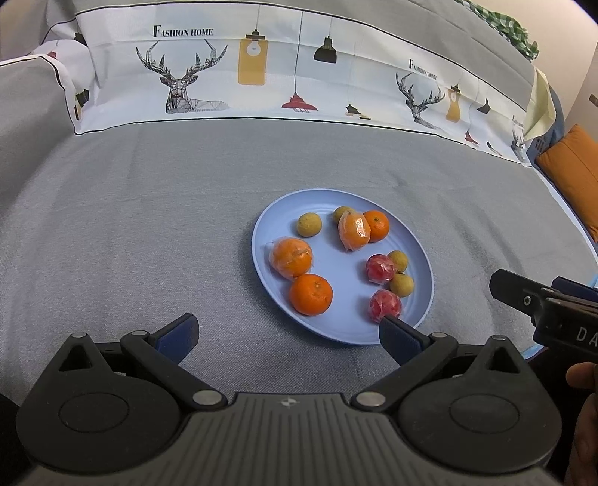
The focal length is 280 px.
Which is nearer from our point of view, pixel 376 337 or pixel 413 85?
pixel 376 337

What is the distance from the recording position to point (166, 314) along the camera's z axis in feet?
0.730

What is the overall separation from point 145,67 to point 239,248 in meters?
0.458

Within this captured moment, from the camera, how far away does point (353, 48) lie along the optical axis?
0.525 m

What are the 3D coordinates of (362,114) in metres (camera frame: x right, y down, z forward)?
(0.165, -0.319, 0.588)

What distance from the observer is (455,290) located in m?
0.307

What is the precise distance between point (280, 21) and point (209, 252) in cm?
53.0

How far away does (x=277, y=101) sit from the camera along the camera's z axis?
53.4cm

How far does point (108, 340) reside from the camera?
0.190 meters

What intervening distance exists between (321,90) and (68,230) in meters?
0.577

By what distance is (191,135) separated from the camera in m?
0.403

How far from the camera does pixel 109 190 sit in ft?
0.974

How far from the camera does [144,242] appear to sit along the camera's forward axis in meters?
0.263

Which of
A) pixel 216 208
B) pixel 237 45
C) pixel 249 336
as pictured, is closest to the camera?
pixel 249 336

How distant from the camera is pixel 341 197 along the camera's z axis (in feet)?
1.128

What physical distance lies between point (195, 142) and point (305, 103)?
288 millimetres

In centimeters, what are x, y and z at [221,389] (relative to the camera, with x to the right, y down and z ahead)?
(-5.5, 10.8, 19.3)

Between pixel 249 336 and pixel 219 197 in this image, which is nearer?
pixel 249 336

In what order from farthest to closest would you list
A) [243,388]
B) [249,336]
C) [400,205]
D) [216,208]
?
1. [400,205]
2. [216,208]
3. [249,336]
4. [243,388]

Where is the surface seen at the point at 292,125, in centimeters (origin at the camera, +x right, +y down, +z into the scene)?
(0.0, -23.2, 48.5)

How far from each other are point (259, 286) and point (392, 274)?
13.9 centimetres

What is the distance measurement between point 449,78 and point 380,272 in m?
0.738

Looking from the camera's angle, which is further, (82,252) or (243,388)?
(82,252)
